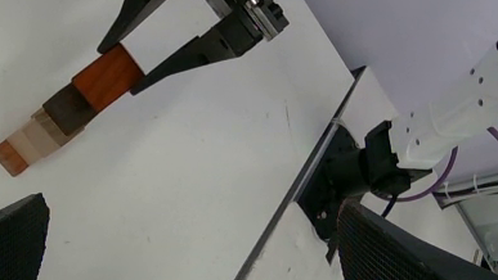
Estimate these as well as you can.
Q: In 3D, how far are the fingertips from the reddish-brown base block located at [5, 156]?
A: Close to 32.2 centimeters.
